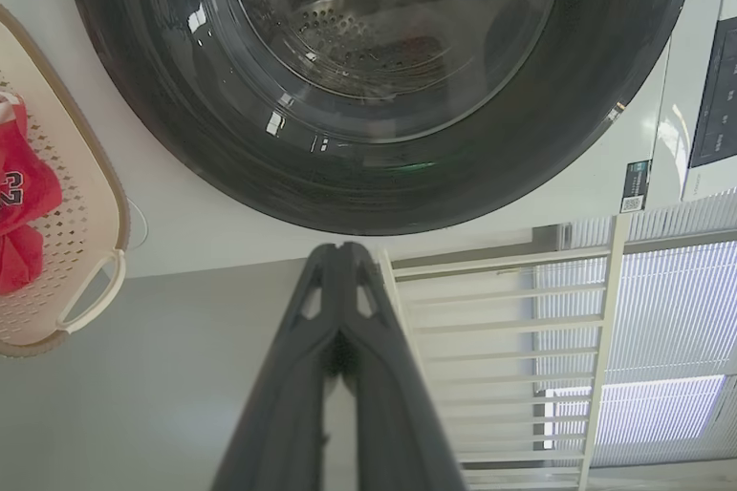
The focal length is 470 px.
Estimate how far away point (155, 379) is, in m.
0.698
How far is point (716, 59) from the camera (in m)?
0.393
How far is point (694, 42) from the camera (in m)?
0.382
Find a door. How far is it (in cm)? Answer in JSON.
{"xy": [585, 86], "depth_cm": 37.6}
